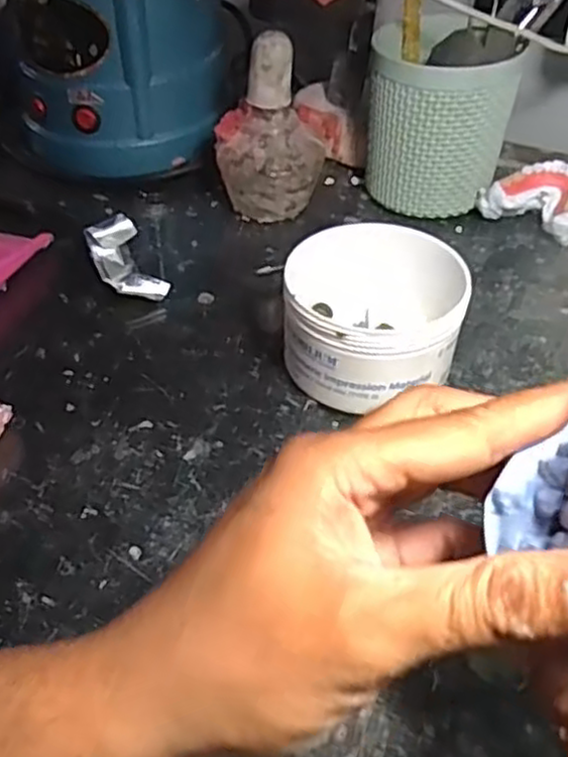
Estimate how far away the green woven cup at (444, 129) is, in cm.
50.7
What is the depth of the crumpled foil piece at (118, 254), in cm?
47.5
